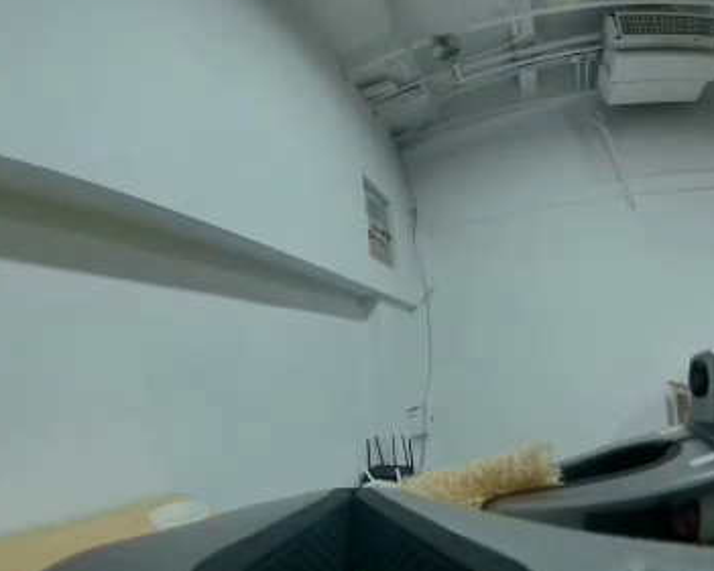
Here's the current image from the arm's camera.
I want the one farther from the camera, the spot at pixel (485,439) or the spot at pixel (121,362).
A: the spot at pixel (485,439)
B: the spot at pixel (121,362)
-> A
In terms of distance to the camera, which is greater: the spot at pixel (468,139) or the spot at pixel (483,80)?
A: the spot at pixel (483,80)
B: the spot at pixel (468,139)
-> B
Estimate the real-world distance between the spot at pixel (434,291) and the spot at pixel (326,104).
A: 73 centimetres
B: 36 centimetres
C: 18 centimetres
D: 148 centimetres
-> D
